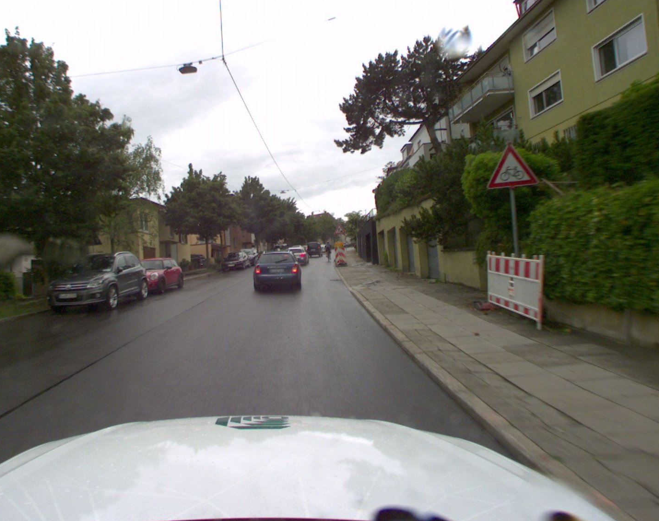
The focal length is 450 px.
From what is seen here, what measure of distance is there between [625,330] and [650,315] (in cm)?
42

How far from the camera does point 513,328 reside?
23.9 feet

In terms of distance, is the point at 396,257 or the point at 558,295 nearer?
the point at 558,295

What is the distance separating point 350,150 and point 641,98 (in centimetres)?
2733

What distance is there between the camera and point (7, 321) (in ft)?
33.1

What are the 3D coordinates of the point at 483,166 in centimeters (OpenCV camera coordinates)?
(276, -175, 901)

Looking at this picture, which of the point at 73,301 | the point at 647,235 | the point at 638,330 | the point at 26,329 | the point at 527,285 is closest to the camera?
the point at 647,235

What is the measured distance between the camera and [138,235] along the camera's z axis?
29814 mm

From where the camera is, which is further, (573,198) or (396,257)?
(396,257)

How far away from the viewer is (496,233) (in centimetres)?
988

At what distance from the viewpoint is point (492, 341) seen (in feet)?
21.6

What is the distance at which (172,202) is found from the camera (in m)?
34.3

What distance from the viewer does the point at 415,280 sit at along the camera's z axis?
54.3 feet

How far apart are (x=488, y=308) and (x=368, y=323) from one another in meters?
2.17

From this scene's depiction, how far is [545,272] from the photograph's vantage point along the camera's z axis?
7565 mm

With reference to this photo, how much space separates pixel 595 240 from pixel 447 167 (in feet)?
20.9

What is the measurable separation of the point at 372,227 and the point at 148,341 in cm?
2474

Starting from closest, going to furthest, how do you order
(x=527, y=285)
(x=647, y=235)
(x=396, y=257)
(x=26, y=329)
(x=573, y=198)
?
1. (x=647, y=235)
2. (x=573, y=198)
3. (x=527, y=285)
4. (x=26, y=329)
5. (x=396, y=257)

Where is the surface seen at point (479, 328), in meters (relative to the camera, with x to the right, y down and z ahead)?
(2.19, 1.01, 7.41)

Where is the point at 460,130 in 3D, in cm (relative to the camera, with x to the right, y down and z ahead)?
(329, -340, 1253)

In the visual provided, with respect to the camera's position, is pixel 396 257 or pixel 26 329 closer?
pixel 26 329

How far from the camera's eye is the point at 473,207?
977cm

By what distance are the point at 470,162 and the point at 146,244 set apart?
78.9ft
